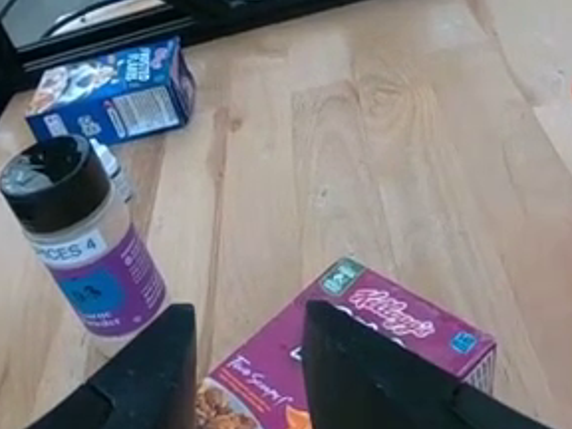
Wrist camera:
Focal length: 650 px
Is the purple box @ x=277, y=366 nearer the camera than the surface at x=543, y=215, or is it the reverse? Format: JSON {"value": "purple box @ x=277, y=366"}
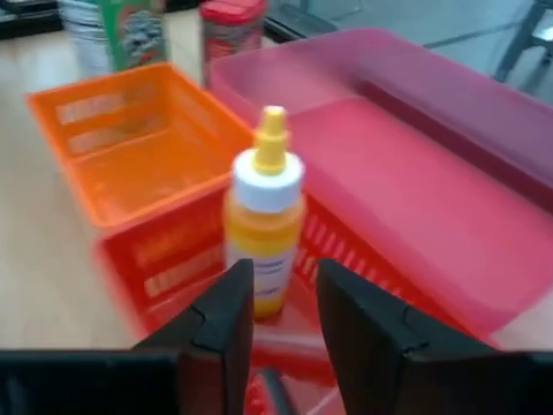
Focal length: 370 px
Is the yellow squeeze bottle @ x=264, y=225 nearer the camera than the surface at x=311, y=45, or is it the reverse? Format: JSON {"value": "yellow squeeze bottle @ x=264, y=225"}
